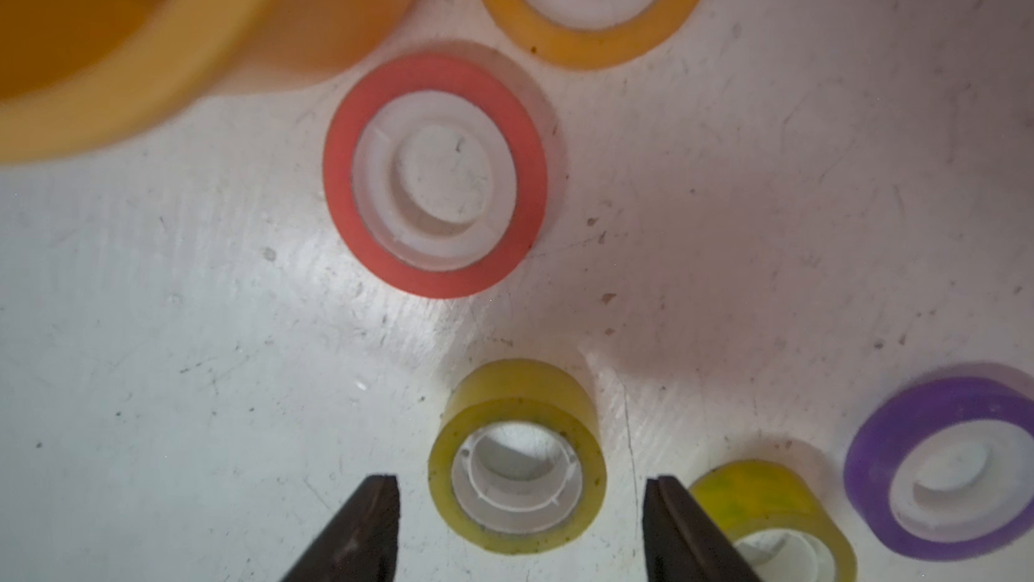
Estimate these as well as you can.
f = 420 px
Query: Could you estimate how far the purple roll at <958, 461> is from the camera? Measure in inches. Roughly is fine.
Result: 5in.
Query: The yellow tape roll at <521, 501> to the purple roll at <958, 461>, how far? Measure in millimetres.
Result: 134mm.
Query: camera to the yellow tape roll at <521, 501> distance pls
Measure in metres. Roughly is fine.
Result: 0.12m.
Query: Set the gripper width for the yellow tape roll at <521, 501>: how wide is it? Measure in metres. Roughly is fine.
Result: 0.05m.
